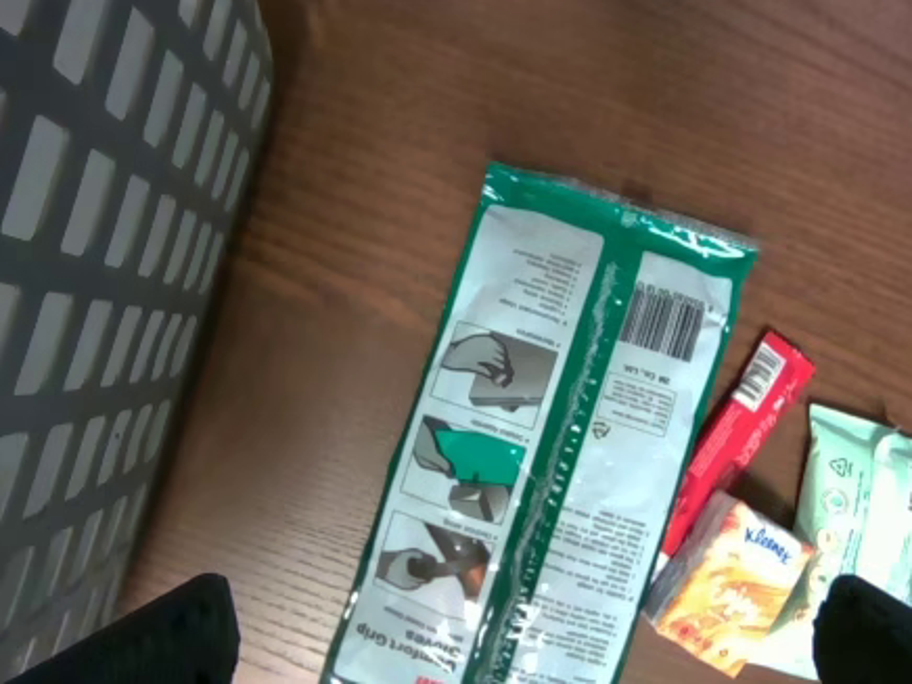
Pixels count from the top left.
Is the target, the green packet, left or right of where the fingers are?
I'm going with right.
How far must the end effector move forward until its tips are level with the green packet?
Roughly 8 in.
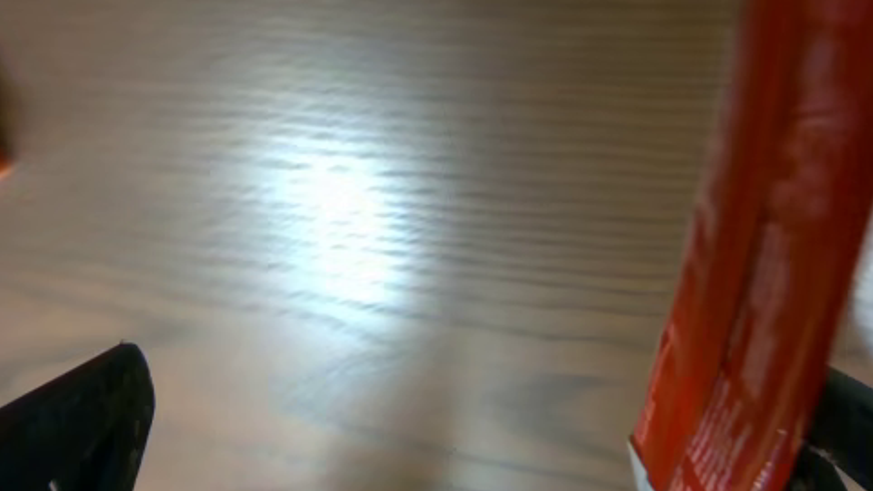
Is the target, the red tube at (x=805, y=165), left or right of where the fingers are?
I'm going with right.
